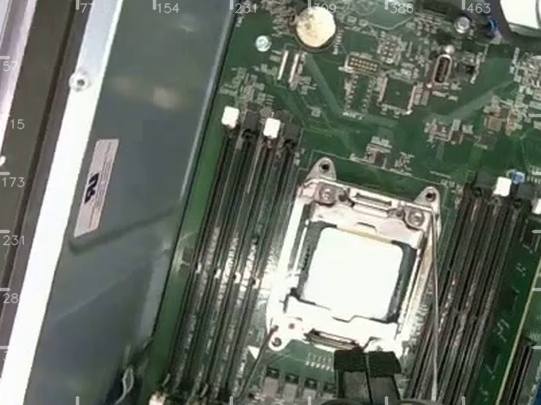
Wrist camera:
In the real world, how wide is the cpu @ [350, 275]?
4.5 cm
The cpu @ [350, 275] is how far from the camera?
27.0 cm
